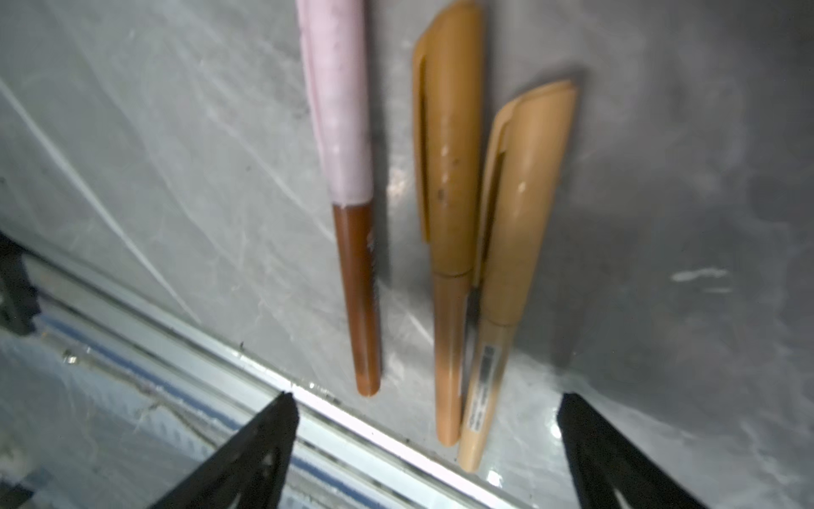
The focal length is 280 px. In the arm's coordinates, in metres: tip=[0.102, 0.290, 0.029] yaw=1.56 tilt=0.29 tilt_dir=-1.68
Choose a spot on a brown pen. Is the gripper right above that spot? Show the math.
Brown pen: pixel (358, 299)
Spot straight below the gripper: (432, 377)
Offset right in the image ≈ -0.025 m
Offset up in the image ≈ 0.029 m
Image right, in the arm's axes = (cos(yaw), sin(yaw)) = (cos(1.56), sin(1.56)) = (0.011, 1.000)
Image up, in the arm's axes = (-sin(yaw), cos(yaw)) = (-1.000, 0.011)
Move = offset right · image right + offset up · image up = -0.025 · (0.011, 1.000) + 0.029 · (-1.000, 0.011) = (-0.029, -0.025) m
New position = tip + move = (0.102, 0.290) + (-0.029, -0.025) = (0.073, 0.265) m
Distance to move = √((-0.029)² + (-0.025)²) = 0.038 m
Lined up (within 0.02 m)? 0.038 ≥ 0.02, so no
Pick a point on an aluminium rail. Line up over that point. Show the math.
Aluminium rail: pixel (352, 423)
Spot straight below the gripper: (432, 377)
Offset right in the image ≈ -0.042 m
Offset up in the image ≈ -0.051 m
Image right, in the arm's axes = (cos(yaw), sin(yaw)) = (cos(1.56), sin(1.56)) = (0.011, 1.000)
Image up, in the arm's axes = (-sin(yaw), cos(yaw)) = (-1.000, 0.011)
Move = offset right · image right + offset up · image up = -0.042 · (0.011, 1.000) + (-0.051) · (-1.000, 0.011) = (0.051, -0.043) m
New position = tip + move = (0.102, 0.290) + (0.051, -0.043) = (0.153, 0.247) m
Distance to move = √(0.051² + (-0.043)²) = 0.067 m
Lined up to begin with (within 0.02 m)? 0.067 ≥ 0.02, so no
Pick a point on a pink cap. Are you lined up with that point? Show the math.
Pink cap: pixel (348, 132)
Spot straight below the gripper: (432, 377)
Offset right in the image ≈ -0.022 m
Offset up in the image ≈ 0.079 m
Image right, in the arm's axes = (cos(yaw), sin(yaw)) = (cos(1.56), sin(1.56)) = (0.011, 1.000)
Image up, in the arm's axes = (-sin(yaw), cos(yaw)) = (-1.000, 0.011)
Move = offset right · image right + offset up · image up = -0.022 · (0.011, 1.000) + 0.079 · (-1.000, 0.011) = (-0.079, -0.021) m
New position = tip + move = (0.102, 0.290) + (-0.079, -0.021) = (0.023, 0.269) m
Distance to move = √((-0.079)² + (-0.021)²) = 0.082 m
Lined up (within 0.02 m)? 0.082 ≥ 0.02, so no
